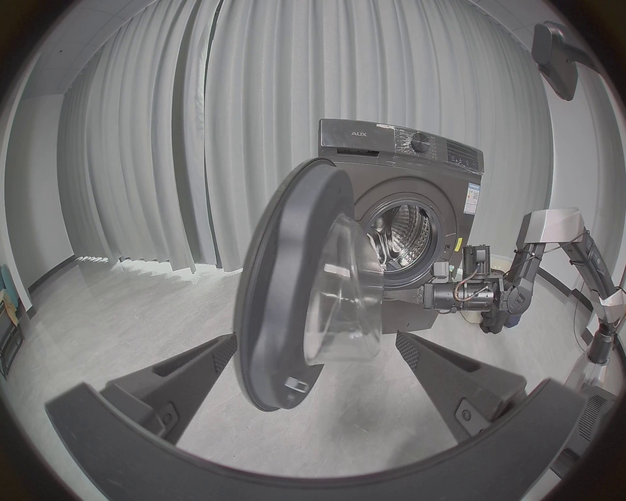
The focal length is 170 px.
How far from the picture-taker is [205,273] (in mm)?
1239

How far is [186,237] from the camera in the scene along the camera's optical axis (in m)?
1.082

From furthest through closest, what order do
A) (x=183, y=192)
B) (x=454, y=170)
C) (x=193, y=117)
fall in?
(x=183, y=192) → (x=193, y=117) → (x=454, y=170)

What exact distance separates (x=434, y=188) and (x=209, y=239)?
137.8 cm

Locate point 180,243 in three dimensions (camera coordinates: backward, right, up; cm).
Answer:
(-108.0, -99.9, 4.9)

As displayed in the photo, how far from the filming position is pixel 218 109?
0.784m

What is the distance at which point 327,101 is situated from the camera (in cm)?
79.9

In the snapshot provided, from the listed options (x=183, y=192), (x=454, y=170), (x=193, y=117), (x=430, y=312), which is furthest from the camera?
(x=183, y=192)

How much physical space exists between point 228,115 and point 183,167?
0.463 m

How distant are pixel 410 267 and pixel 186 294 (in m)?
1.318

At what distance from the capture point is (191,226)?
3.695 ft

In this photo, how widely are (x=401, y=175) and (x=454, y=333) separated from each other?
857 millimetres

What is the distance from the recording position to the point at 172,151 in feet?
2.624

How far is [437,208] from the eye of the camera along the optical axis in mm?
487

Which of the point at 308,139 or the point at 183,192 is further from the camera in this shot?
the point at 183,192

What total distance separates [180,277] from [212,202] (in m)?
0.695

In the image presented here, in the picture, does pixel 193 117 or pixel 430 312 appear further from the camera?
pixel 193 117

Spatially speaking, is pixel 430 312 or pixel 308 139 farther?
pixel 308 139

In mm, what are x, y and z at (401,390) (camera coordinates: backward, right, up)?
(-474, 331, -527)

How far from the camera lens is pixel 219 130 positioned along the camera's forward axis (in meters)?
0.849

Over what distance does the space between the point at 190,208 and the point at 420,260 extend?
1463 mm

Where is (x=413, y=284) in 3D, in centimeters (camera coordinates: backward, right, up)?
(-60.1, 39.6, -13.5)

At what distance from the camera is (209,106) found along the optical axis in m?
0.752
